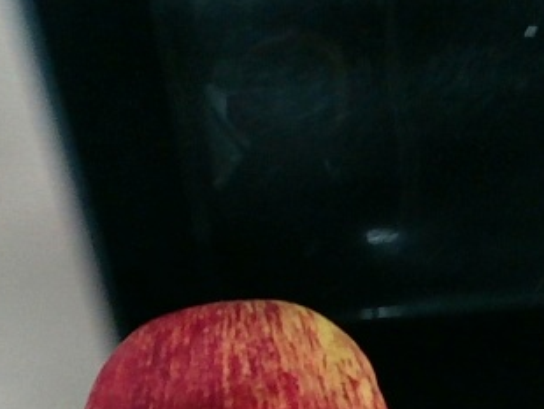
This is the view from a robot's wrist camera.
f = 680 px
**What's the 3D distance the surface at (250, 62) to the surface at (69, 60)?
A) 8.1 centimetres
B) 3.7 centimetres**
A

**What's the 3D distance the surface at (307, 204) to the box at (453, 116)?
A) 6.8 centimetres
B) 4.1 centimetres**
A

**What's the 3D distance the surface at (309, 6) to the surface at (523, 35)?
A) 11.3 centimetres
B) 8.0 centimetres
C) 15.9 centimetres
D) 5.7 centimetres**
B

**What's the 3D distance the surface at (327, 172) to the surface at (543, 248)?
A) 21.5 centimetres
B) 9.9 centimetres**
B

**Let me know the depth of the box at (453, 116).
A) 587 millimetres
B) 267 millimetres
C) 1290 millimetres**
B

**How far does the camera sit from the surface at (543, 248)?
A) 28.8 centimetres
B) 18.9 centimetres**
A

